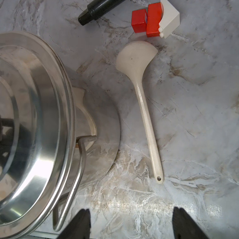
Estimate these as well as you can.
(1) Measured only along the gripper's pointing direction, how far away from the fingertips is the spoon seen at (144, 107)? A rough figure will do.
Solution: 23 cm
(2) What side-to-side motion aligns the claw with the spoon seen at (144, 107)? A rough figure will do.
Solution: right by 2 cm
